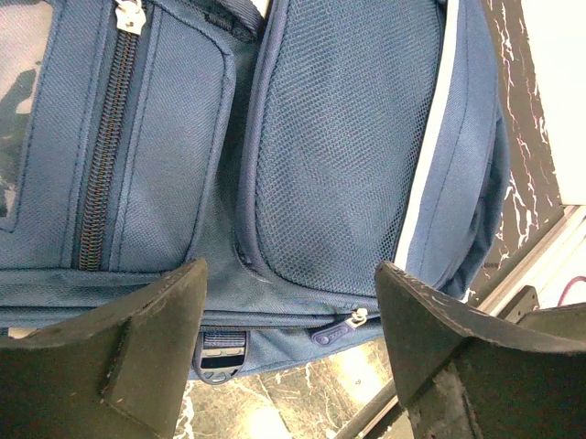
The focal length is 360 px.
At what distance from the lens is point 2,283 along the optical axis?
0.397 feet

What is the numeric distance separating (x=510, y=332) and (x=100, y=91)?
14.4 cm

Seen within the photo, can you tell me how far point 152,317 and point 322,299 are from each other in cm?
9.8

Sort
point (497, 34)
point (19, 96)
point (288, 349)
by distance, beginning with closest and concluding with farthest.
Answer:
point (19, 96) < point (288, 349) < point (497, 34)

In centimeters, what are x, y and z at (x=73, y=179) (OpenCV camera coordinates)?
(-7.5, -1.5, 12.0)

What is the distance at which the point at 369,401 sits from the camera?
350 millimetres

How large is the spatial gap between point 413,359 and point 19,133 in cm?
14.6

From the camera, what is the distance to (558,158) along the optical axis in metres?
0.529

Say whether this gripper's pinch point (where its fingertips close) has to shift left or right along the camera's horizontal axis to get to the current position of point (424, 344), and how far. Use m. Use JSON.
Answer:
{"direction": "right", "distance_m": 0.036}

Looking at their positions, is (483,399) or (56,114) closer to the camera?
(483,399)

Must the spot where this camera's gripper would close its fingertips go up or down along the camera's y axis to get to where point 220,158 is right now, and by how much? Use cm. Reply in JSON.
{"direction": "up", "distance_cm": 4.7}

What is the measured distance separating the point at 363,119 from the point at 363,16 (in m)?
0.052

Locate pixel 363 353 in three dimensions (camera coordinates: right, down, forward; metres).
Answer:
(0.067, 0.126, 0.342)

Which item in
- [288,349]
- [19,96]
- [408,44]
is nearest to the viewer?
[19,96]

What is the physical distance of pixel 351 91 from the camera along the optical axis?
0.174 meters

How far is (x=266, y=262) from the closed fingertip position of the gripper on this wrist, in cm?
1.2

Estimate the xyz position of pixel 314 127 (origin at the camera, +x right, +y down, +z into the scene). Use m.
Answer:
(0.009, -0.044, 0.164)

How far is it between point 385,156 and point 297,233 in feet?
0.219

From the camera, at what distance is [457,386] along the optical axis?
76mm

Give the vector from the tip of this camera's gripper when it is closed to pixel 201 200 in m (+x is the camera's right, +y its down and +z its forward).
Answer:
(-0.036, -0.028, -0.003)

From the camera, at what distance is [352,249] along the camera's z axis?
17.9 cm

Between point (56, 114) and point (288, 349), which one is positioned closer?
point (56, 114)

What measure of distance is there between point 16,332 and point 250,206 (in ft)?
0.331

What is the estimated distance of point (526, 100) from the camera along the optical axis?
1.542 ft

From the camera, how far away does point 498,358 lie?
0.200 feet

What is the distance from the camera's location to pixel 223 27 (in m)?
0.153
